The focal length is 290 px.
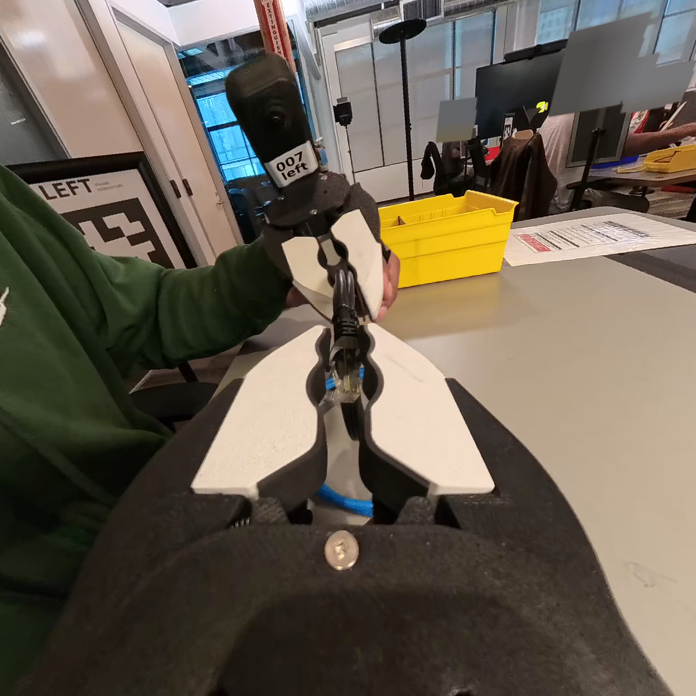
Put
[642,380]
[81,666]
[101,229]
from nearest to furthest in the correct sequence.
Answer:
[81,666], [642,380], [101,229]

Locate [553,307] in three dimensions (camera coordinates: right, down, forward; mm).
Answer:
(257, -51, 365)

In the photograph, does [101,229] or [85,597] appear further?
[101,229]

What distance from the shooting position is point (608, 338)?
0.981 ft

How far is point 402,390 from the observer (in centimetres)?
9.0

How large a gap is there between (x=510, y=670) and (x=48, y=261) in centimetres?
40.0

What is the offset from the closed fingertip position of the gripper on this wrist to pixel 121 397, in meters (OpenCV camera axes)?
(-0.248, 0.063, 0.177)

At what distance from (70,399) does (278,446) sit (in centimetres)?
28.5

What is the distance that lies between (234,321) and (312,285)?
20.6 cm

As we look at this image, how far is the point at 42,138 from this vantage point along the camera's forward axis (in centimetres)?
174.5

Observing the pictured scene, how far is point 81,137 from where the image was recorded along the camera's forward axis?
1998 mm

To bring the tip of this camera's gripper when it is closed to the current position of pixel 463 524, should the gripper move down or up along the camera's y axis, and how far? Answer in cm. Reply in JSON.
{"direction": "down", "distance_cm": 4.3}

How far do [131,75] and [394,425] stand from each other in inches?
145.97

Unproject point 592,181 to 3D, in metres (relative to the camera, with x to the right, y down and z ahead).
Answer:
(1.589, -1.081, 1.895)

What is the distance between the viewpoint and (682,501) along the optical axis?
171mm

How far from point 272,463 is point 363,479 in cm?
2.5

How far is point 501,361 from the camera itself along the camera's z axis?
301mm

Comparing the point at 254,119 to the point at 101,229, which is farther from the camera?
the point at 101,229

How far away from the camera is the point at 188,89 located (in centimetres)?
326.7

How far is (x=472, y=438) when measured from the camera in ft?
0.244

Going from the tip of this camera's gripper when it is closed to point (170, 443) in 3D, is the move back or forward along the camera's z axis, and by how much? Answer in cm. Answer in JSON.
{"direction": "back", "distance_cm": 7.1}

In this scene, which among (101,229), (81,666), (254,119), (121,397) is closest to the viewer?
(81,666)

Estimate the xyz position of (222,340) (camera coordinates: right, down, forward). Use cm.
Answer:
(-16.5, -1.0, 38.4)

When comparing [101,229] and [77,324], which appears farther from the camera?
[101,229]

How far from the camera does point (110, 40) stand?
2245 millimetres

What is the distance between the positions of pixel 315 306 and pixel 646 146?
9.909 ft

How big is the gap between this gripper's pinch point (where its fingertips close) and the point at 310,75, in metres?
6.033
